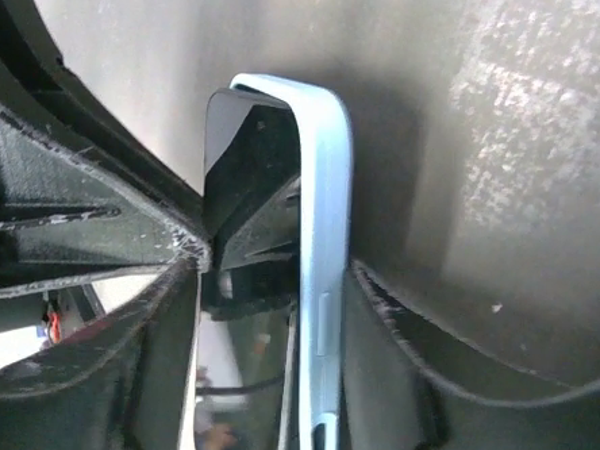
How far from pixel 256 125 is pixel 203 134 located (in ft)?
0.25

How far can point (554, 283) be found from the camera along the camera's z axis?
0.11 m

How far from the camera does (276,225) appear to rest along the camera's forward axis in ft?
0.49

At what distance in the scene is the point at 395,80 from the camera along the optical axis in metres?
0.14

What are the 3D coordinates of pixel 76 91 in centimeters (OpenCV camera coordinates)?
(-7.5, -4.5, 17.3)

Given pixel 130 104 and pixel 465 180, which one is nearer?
pixel 465 180

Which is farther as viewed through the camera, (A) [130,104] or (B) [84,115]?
(A) [130,104]

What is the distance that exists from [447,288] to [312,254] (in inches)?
1.39

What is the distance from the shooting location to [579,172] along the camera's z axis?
0.347ft

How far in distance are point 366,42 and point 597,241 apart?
77 mm

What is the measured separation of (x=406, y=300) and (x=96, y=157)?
0.10 meters

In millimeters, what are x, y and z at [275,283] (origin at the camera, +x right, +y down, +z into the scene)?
(-7, 16, 152)

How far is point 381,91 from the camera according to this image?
0.14m

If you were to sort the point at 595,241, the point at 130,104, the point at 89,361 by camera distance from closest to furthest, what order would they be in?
the point at 89,361 < the point at 595,241 < the point at 130,104

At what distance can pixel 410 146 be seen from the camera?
0.451 feet

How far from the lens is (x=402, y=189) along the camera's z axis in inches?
5.56

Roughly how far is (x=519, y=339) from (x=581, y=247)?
2.6 centimetres

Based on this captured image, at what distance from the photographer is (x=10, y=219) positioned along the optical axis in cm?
15.7

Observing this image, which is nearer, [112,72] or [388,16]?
[388,16]

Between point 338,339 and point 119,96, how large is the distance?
0.24 meters

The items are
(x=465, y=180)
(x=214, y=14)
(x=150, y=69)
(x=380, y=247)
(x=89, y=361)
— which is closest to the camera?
(x=89, y=361)

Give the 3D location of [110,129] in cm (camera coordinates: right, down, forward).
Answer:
(-6.4, -3.2, 17.4)

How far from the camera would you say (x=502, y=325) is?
12.4 cm
